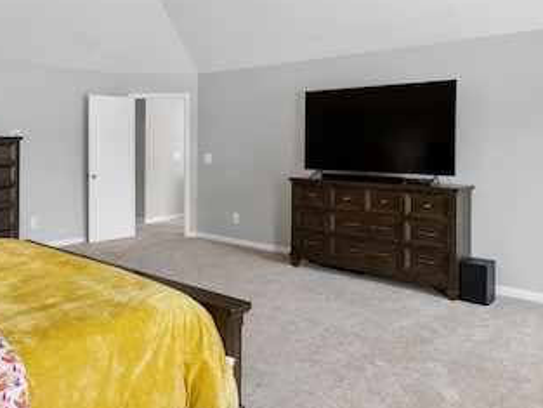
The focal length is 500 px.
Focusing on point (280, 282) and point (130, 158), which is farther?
point (130, 158)

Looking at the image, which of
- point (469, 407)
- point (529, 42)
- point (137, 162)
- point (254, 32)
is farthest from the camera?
point (137, 162)

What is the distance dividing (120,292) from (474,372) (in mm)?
2241

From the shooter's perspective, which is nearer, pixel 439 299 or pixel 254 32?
pixel 439 299

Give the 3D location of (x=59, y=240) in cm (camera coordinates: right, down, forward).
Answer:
(-271, 48, 614)

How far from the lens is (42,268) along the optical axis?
2547 millimetres

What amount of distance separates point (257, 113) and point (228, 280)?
232 cm

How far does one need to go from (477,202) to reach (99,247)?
4162 mm

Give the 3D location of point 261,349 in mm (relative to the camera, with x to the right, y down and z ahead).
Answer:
(-99, 929, 3434)

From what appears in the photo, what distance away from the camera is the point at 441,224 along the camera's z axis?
482cm

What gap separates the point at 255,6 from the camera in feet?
17.6

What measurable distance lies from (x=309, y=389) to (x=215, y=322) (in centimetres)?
87

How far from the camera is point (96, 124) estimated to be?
624 cm

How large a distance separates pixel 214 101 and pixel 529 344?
14.3 ft

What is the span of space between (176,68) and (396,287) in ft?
12.7

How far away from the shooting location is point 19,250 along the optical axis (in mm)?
2820

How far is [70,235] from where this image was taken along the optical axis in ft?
20.6

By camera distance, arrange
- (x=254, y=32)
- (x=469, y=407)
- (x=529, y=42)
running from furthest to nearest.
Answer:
(x=254, y=32) → (x=529, y=42) → (x=469, y=407)

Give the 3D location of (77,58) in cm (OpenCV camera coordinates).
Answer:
(-244, -183, 587)

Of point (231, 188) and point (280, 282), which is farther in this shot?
point (231, 188)

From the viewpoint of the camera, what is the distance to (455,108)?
16.2ft

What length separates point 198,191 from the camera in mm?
6993

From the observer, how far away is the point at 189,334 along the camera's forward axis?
2158mm
